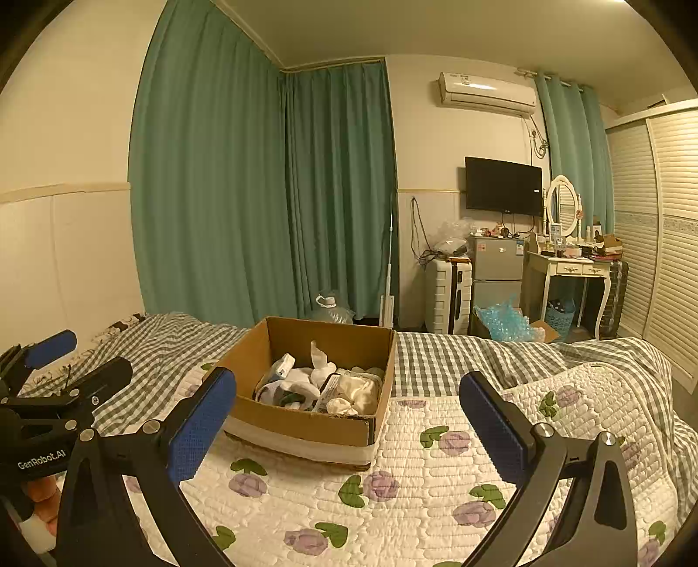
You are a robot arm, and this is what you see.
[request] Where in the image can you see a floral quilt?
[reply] (415, 493)
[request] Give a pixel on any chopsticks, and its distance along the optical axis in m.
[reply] I can't spot any chopsticks.
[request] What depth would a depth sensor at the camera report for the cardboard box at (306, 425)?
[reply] 0.26 meters
